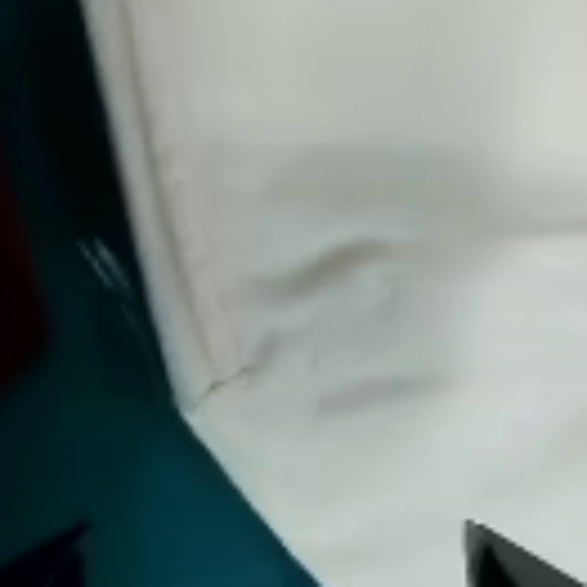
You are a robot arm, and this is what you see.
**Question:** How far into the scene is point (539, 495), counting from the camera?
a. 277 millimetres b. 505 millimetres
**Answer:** a

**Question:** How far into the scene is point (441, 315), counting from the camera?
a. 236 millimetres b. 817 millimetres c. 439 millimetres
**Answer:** a

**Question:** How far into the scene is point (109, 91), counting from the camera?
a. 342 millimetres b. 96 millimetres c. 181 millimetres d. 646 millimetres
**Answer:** c

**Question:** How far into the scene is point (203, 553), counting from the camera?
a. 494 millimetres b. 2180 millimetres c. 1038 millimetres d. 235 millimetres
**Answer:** d

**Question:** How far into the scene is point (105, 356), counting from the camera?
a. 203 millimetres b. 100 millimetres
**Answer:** a

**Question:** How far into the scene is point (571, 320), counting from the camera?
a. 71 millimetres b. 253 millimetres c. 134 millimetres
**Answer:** b

